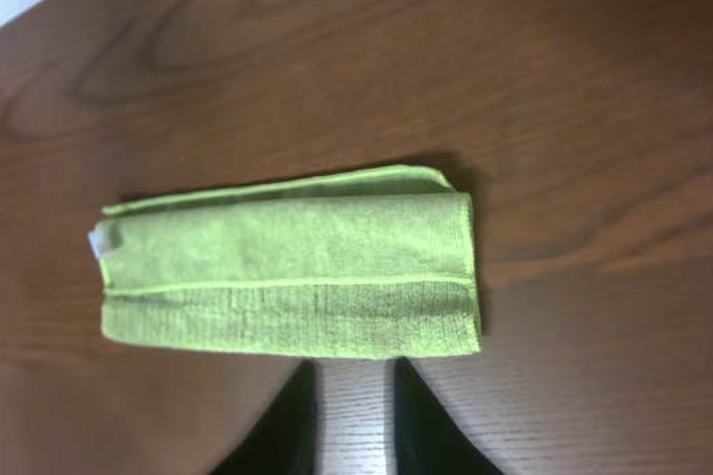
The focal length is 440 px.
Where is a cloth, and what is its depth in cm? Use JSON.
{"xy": [315, 265], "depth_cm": 30.1}
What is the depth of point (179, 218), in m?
0.34
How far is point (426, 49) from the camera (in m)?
0.29
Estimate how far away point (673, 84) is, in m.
0.24
